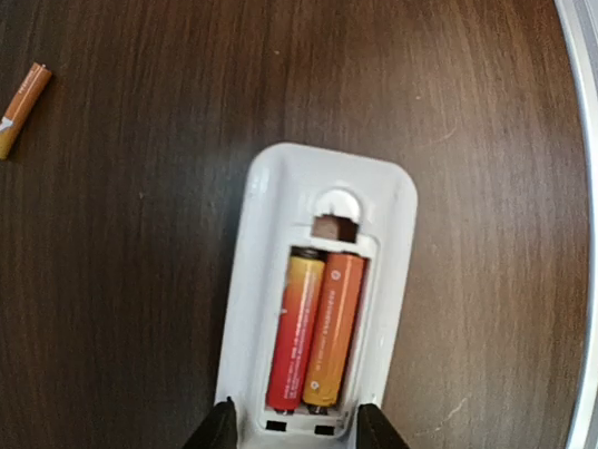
1. Depth of the point at (1, 447) from the viewer? A rough figure will do.
12 cm
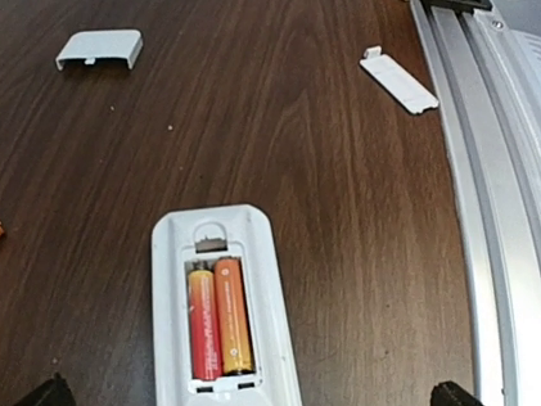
2. Depth of the point at (425, 229) from the viewer? A rough figure will do.
20 cm
